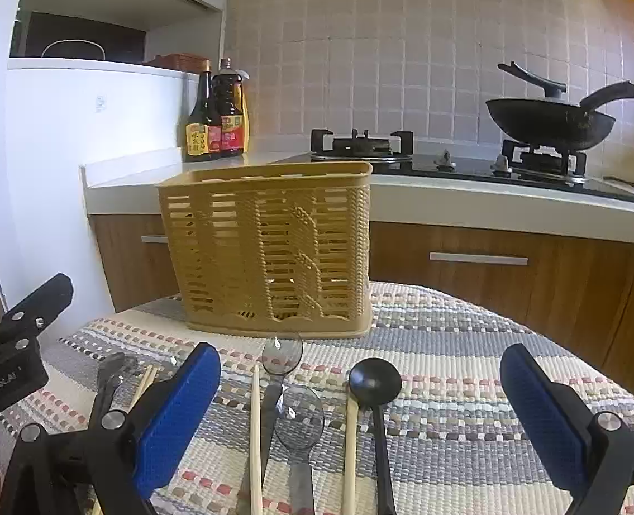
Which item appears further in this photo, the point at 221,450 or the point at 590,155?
the point at 590,155

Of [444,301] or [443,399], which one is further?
[444,301]

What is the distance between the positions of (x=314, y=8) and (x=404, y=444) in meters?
1.116

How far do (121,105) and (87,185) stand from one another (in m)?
0.202

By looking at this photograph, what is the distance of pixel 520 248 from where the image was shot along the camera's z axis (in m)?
0.420

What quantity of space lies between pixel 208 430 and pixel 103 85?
68.9 centimetres

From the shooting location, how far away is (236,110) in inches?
35.59

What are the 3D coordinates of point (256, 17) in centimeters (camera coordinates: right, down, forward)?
(-22.3, -77.3, 90.6)

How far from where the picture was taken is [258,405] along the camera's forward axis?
22.7 cm

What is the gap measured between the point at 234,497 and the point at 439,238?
1.292 ft

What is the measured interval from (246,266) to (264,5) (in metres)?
1.022

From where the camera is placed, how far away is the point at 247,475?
0.175 m

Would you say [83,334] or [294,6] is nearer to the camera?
[83,334]

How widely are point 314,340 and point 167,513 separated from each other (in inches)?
7.76

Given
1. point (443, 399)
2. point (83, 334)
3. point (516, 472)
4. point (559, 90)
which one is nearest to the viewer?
point (516, 472)

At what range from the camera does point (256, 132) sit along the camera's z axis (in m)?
1.047

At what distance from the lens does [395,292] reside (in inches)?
14.72

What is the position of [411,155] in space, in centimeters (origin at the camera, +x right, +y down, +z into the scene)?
(20.4, -22.7, 71.2)

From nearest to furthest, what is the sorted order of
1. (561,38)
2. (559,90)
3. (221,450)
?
(221,450)
(559,90)
(561,38)

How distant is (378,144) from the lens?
693 millimetres

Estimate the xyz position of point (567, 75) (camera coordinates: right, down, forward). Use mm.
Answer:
(748, -571, 736)

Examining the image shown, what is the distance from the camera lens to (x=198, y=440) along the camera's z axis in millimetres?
201

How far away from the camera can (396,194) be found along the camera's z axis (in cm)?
42.4
